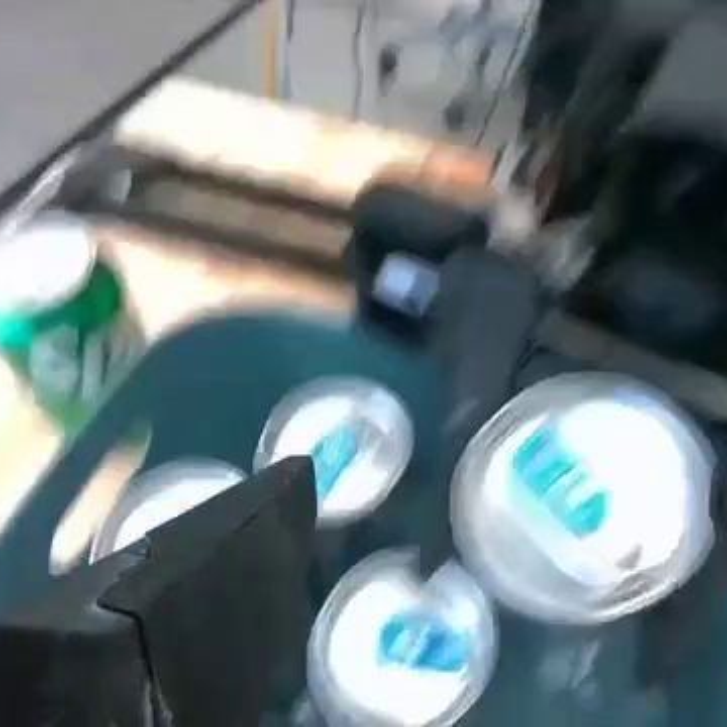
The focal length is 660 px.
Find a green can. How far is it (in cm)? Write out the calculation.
Position in the image: (45, 299)
Edge pixels: (2, 354), (109, 268)
Size in the image = √((109 − 2)² + (354 − 268)²) = 137 px
Actual size ≈ 6.0 cm
Distance from the camera = focal length × actual size / size in the image = 660 × 6.0 / 137 = 28.9 cm
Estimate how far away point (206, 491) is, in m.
0.215
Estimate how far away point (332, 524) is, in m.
0.214
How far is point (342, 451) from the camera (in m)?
0.228
